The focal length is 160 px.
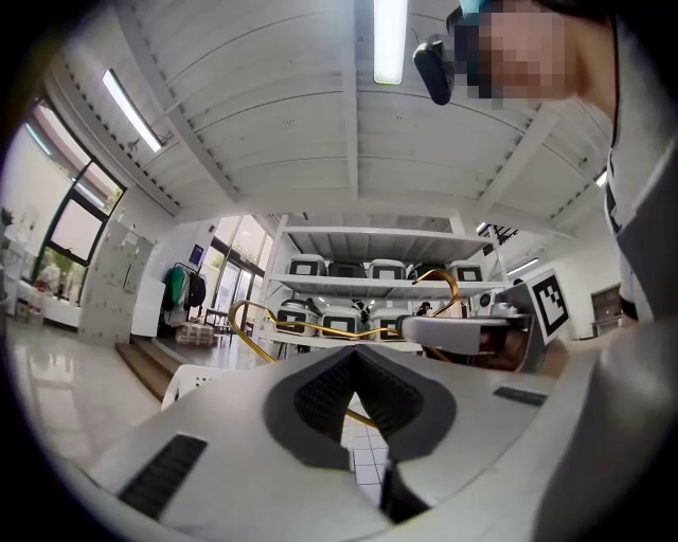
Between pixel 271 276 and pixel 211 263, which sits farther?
pixel 211 263

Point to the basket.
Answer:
(192, 382)

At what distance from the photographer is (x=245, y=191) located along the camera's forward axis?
2071mm

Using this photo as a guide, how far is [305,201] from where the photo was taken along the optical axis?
6.793 ft

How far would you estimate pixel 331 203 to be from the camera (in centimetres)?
203.6

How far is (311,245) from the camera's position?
1.529 metres

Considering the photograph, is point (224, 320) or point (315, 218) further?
point (315, 218)

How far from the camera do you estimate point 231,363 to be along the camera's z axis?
199.9cm

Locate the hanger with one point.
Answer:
(239, 332)

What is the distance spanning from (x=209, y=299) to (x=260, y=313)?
3.642 metres

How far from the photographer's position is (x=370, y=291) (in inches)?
53.34

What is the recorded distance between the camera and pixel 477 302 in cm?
141.6

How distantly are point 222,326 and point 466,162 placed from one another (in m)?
5.203

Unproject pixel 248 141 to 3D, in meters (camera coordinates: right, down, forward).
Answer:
(-1.074, -1.433, 1.332)

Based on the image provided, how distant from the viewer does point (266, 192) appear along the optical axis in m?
2.109

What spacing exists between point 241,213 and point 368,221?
378.1cm

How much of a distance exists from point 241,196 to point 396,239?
2457 mm

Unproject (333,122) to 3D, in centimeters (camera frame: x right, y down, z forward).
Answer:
(-11.2, -140.5, 119.7)

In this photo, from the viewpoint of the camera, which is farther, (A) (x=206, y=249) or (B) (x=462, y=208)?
(A) (x=206, y=249)
